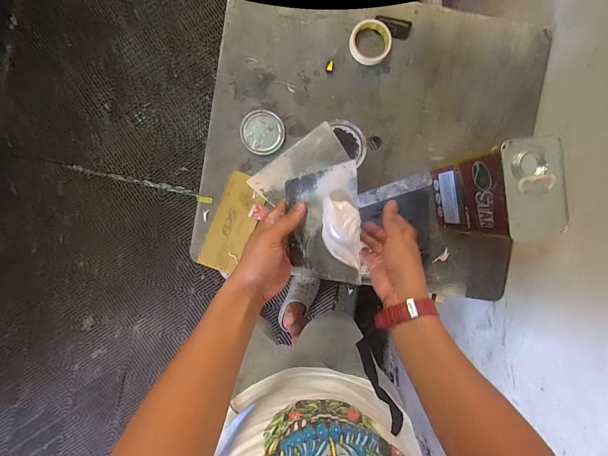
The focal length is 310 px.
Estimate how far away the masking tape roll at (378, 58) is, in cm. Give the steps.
Edges: (370, 18), (370, 66)
Physical size ≈ 10.9 cm
Size in the image = 66 - 18 = 48 px
Depth = focal length · physical size / size in the image = 310 · 10.9 / 48 = 70.4 cm
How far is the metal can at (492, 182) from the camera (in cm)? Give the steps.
Edges: (432, 185), (565, 185)
Physical size ≈ 27.2 cm
Size in the image = 565 - 432 = 133 px
Depth = focal length · physical size / size in the image = 310 · 27.2 / 133 = 63.4 cm
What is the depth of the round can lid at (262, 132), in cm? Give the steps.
Edges: (262, 109), (262, 156)
Physical size ≈ 10.8 cm
Size in the image = 156 - 109 = 47 px
Depth = focal length · physical size / size in the image = 310 · 10.8 / 47 = 71.2 cm
